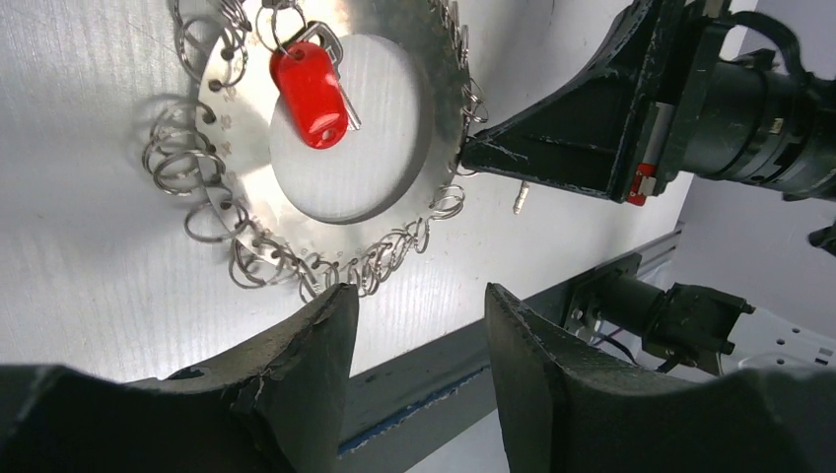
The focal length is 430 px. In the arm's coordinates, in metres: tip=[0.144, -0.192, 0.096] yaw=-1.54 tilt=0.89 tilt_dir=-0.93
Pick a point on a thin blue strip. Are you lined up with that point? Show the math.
Thin blue strip: at (402, 416)
Going straight down, the gripper lands at: (299, 231)
Error right in the picture ≈ 0.067 m
Error up in the picture ≈ -0.169 m
Picture right, in the arm's axes = (cos(yaw), sin(yaw)) = (cos(-1.54), sin(-1.54)) = (0.031, -1.000)
Picture up, in the arm's axes = (-sin(yaw), cos(yaw)) = (1.000, 0.031)
Move = error right × picture right + error up × picture up = 0.067 × (0.031, -1.000) + (-0.169) × (1.000, 0.031) = (-0.167, -0.072) m
Target = tip + move = (0.144, -0.192) + (-0.167, -0.072) = (-0.023, -0.264) m
Distance to move = √((-0.167)² + (-0.072)²) = 0.182 m
Lined up (within 0.02 m)? 0.182 ≥ 0.02, so no
